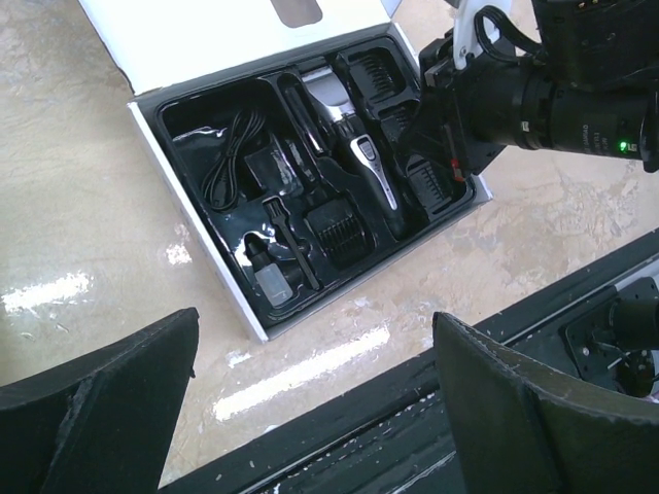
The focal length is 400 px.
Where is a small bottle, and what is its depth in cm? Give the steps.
Pixel: (275, 287)
Edges: (248, 239), (284, 303)
Size in the image = √((284 - 248)² + (303 - 239)²) = 73 px
Physical size ≈ 5.9 cm
Distance = focal length · physical size / size in the image = 400 · 5.9 / 73 = 32.3 cm
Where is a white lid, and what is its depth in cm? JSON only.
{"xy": [166, 43], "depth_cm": 30.4}
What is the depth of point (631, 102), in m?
0.206
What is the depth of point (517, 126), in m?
0.256
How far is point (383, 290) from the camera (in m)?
0.413
